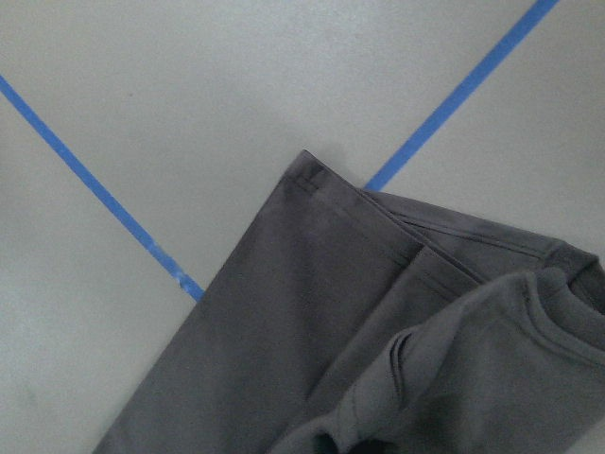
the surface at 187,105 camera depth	325 millimetres.
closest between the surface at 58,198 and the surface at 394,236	The surface at 394,236.
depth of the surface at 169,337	333 millimetres.
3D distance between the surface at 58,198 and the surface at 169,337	147 millimetres.
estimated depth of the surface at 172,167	329 millimetres.
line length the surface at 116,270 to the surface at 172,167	93 millimetres.
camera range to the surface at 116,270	344 millimetres.
